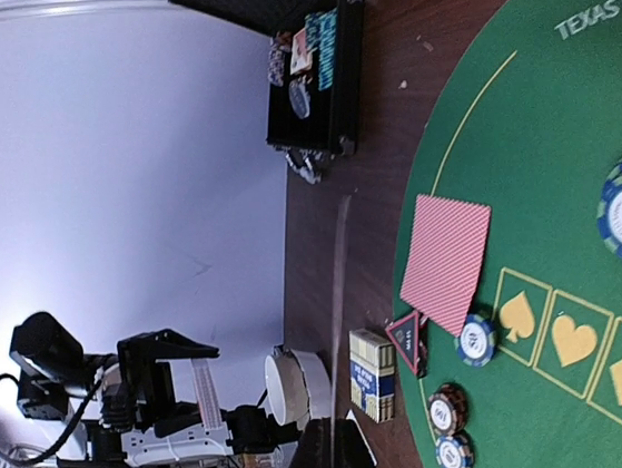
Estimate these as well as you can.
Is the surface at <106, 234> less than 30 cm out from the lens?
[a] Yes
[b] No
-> [b]
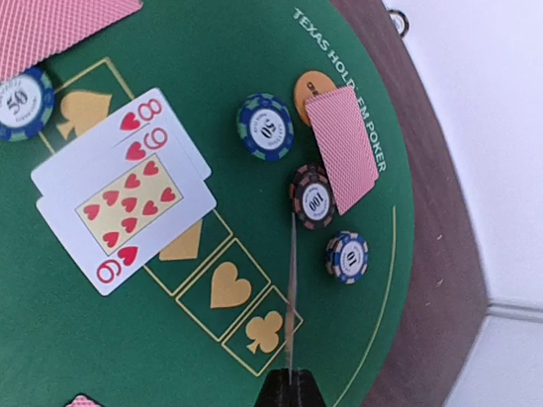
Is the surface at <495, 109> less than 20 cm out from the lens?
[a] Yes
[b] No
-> [b]
